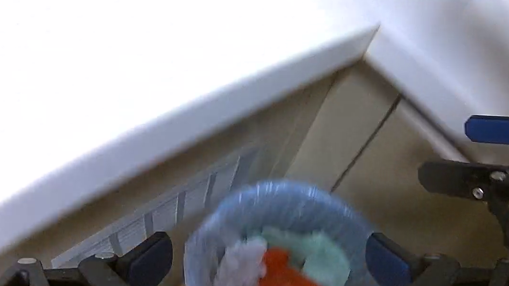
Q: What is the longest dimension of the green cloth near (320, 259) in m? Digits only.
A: 0.112
